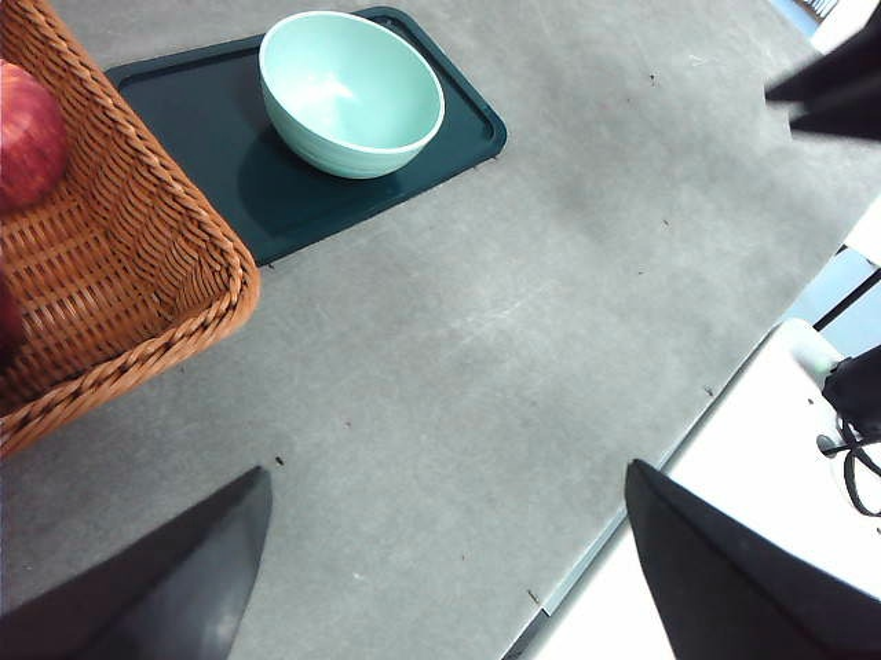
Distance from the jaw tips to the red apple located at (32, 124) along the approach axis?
20.0 cm.
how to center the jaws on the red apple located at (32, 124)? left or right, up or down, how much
Left 19.5 cm, up 5.9 cm.
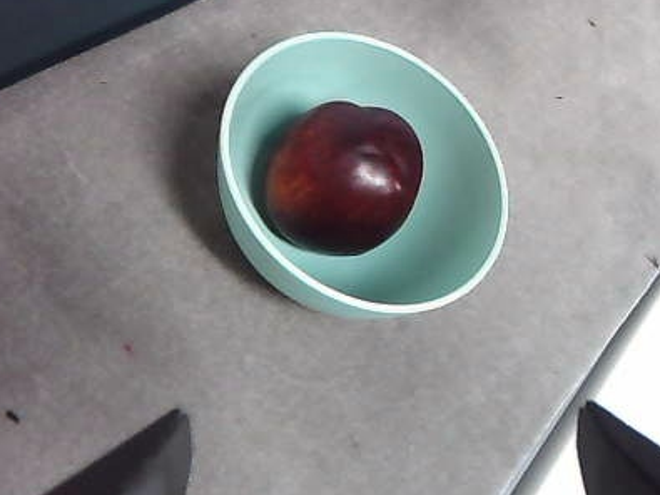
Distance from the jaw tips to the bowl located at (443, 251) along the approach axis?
19.6 cm.
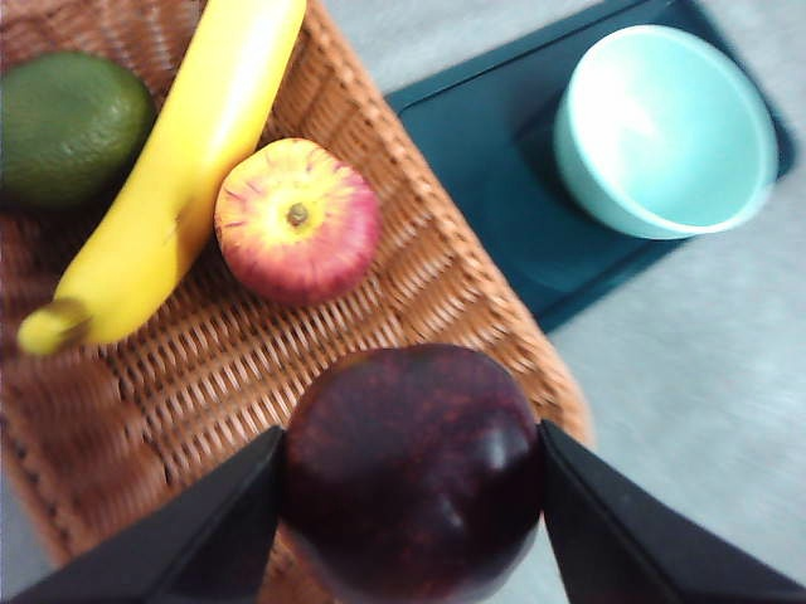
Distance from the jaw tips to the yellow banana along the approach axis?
12.4 cm.
